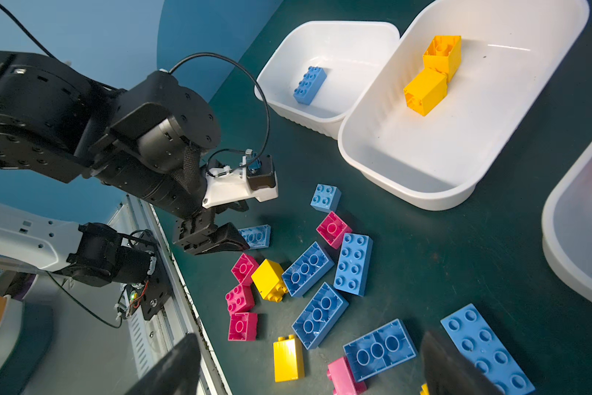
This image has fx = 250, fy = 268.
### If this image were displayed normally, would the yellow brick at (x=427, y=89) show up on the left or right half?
Right.

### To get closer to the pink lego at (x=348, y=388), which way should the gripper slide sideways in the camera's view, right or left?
Right.

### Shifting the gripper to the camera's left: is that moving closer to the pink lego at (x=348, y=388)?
No.

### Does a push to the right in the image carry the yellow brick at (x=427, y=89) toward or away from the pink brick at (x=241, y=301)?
Away from.

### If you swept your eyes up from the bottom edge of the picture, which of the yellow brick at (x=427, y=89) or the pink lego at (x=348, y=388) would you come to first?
The pink lego.

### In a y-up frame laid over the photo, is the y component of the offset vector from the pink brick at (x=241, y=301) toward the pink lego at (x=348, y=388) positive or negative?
Negative.

